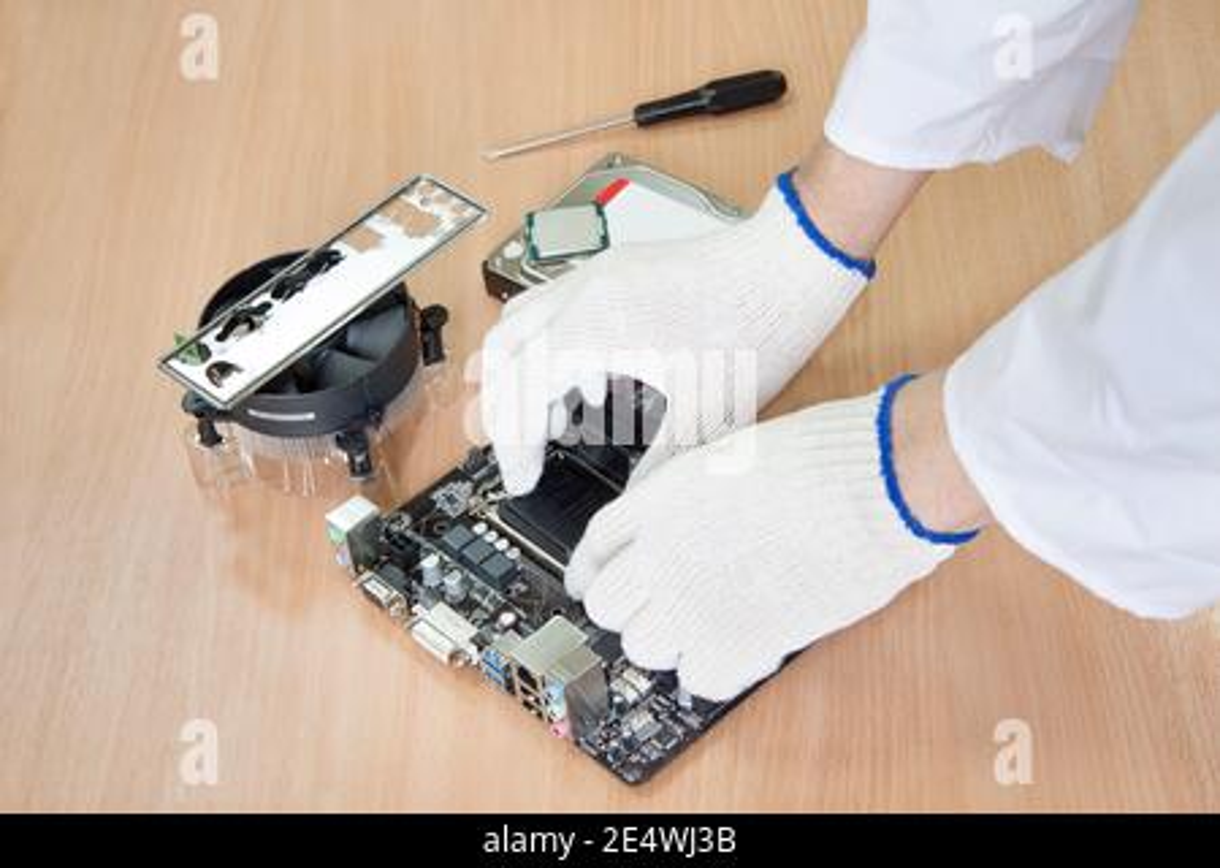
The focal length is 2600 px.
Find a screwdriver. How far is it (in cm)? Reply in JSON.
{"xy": [671, 109], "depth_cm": 134.2}
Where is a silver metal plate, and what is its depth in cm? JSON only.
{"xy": [321, 294], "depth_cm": 117.7}
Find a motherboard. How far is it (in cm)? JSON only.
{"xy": [519, 589], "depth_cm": 113.5}
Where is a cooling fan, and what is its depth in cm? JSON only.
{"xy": [315, 389], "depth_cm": 117.2}
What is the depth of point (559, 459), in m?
1.175
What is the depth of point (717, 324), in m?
1.179
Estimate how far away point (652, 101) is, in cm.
135.6
